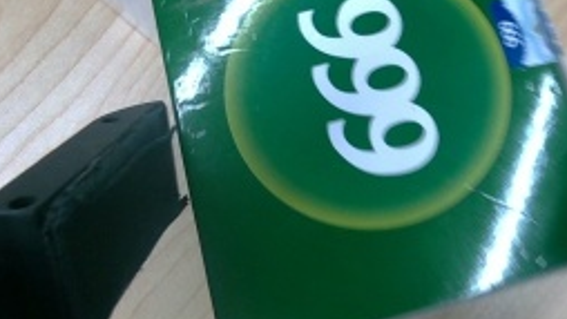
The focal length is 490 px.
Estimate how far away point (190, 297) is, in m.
0.15
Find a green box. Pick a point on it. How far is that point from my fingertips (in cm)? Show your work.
Where the fingertips would meet: pixel (378, 115), depth: about 10.8 cm
Green box: pixel (393, 177), depth: about 8.9 cm
Forward = object depth - fingertip depth = 8.9 - 10.8 = -1.9 cm
Right of the fingertips: about 0.2 cm
Down from the fingertips: about 1.2 cm
Distance = sqrt(forward^2 + right^2 + down^2) = sqrt((-1.9)^2 + 0.2^2 + 1.2^2) = 2.3 cm
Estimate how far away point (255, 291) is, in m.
0.08
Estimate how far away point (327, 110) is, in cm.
9.2
